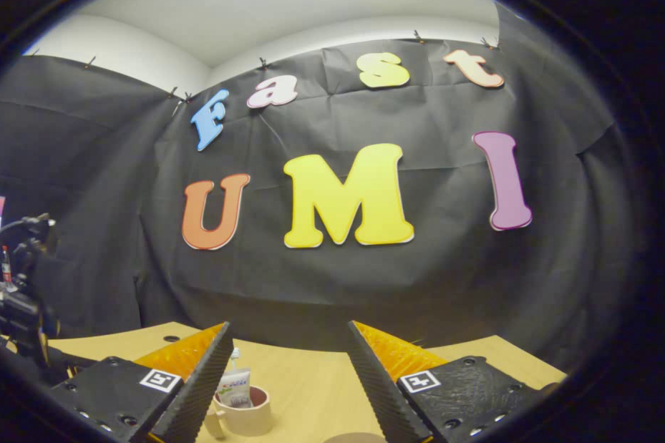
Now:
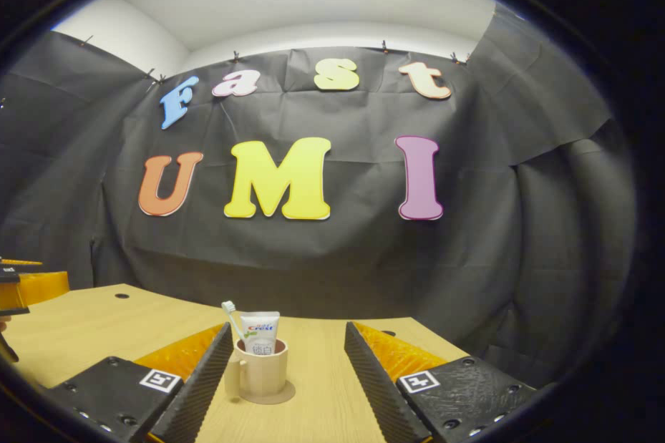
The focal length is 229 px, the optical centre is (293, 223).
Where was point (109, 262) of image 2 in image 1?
[157, 302]
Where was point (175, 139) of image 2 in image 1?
[215, 160]
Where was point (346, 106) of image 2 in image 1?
[405, 104]
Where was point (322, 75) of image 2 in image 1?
[367, 72]
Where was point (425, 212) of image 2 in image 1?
[516, 219]
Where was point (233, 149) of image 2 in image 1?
[286, 167]
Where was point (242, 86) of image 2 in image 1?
[280, 94]
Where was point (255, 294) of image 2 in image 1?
[331, 335]
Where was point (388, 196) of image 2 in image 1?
[476, 205]
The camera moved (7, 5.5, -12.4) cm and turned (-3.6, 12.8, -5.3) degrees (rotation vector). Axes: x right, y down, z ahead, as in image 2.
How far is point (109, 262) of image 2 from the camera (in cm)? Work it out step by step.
Same point in image 1: (157, 302)
Lens distortion: too large to triangulate
Estimated depth ≈ 83.1 cm
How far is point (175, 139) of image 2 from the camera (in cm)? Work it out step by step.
Same point in image 1: (215, 160)
Lens distortion: too large to triangulate
Estimated depth ≈ 92.2 cm
